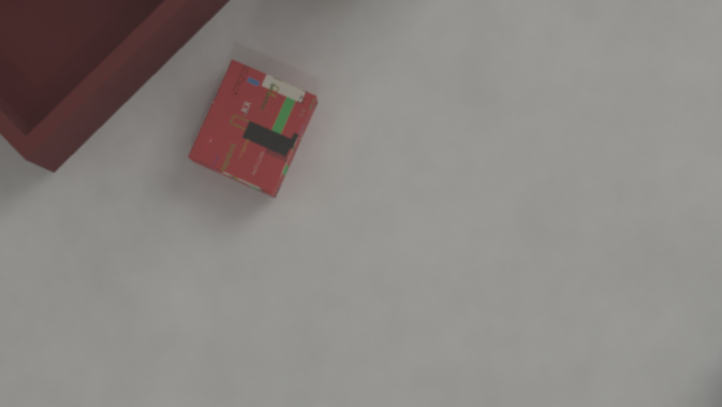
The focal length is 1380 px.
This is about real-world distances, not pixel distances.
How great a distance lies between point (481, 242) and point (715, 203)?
0.151 metres

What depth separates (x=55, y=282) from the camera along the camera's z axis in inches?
35.13

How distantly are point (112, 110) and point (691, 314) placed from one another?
39.3cm

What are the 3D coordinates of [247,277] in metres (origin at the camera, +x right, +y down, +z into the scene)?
(-0.073, 0.048, 0.891)

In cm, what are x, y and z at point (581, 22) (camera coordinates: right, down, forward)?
(14.3, -11.7, 90.3)

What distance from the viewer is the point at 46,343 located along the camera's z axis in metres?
0.889

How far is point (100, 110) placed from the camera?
0.867m

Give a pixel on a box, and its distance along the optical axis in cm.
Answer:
(253, 128), 86.9 cm

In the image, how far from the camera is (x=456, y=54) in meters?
0.902

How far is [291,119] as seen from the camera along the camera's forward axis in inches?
34.23

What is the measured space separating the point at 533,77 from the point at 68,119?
0.298 metres

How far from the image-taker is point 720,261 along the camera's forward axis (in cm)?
88.9

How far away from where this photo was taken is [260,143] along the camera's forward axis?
868 millimetres

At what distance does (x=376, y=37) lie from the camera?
903mm

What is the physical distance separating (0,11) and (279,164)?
21.5 centimetres
